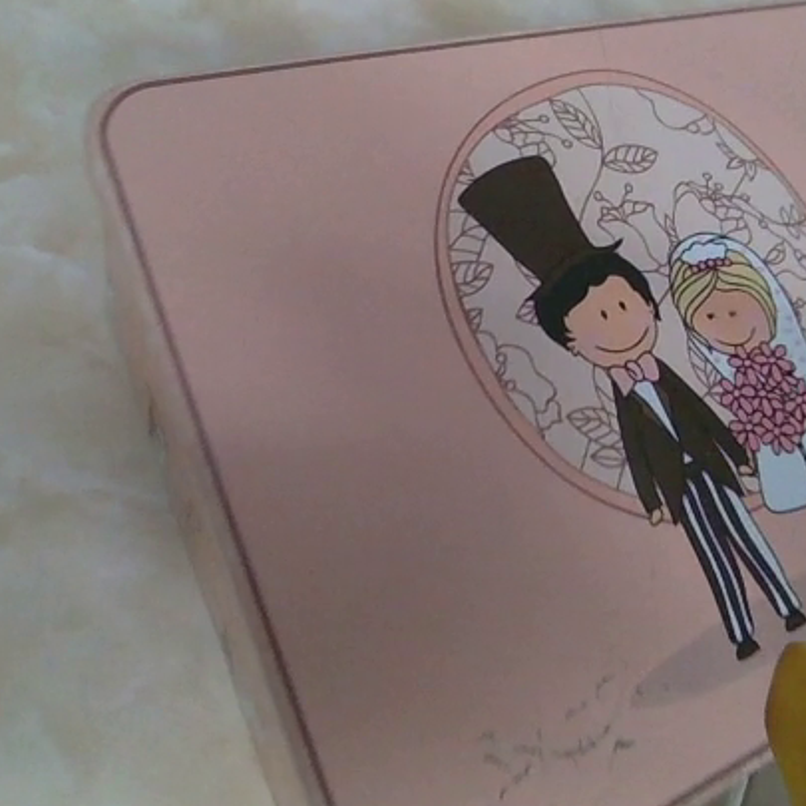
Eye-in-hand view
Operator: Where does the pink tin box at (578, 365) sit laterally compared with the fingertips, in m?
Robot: 0.044 metres to the right.
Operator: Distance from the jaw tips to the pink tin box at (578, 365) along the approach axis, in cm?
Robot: Roughly 9.0 centimetres.
